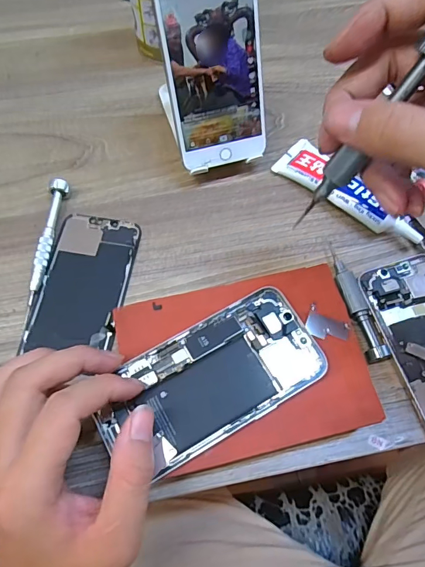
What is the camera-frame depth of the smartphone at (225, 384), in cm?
26.7
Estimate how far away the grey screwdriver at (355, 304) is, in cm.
33.0
